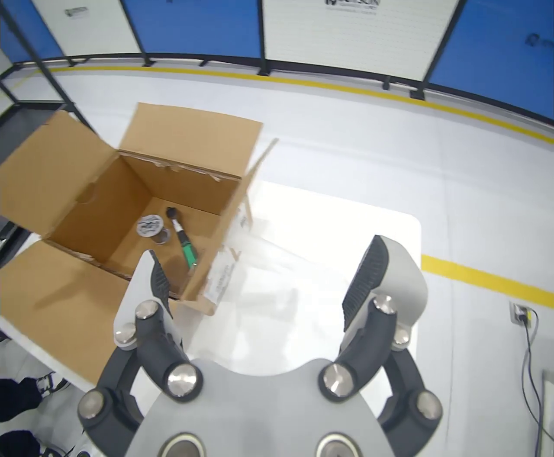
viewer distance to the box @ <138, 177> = 51.1 centimeters.
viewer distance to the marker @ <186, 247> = 47.2 centimeters.
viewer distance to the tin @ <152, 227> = 46.2 centimeters.
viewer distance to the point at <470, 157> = 144.7 centimeters.
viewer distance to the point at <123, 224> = 50.8 centimeters.
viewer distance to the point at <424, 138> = 155.3 centimeters.
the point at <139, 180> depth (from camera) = 51.7 centimeters.
